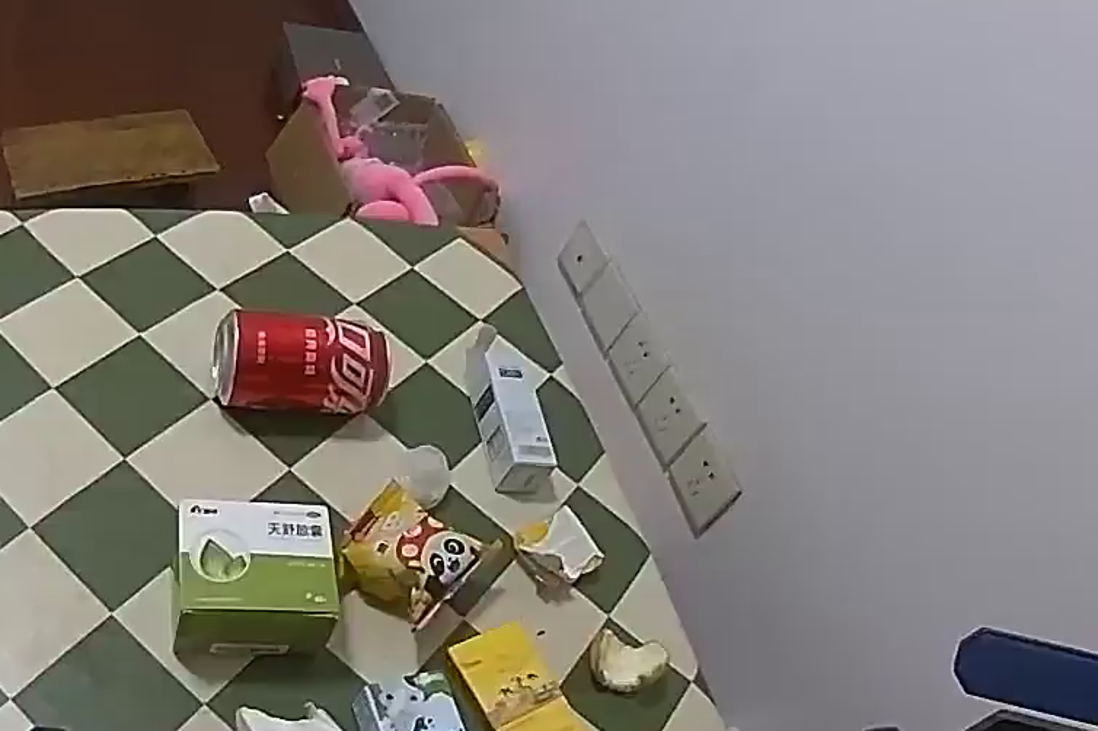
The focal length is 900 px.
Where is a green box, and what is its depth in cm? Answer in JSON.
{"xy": [258, 580], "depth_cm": 46.1}
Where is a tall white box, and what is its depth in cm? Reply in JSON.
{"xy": [508, 412], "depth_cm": 63.5}
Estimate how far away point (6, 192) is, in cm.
121.3
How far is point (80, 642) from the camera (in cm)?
46.2
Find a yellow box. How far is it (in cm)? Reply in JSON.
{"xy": [519, 706], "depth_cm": 53.1}
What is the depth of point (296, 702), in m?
0.494
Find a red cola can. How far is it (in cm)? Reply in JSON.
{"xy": [302, 361], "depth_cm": 56.8}
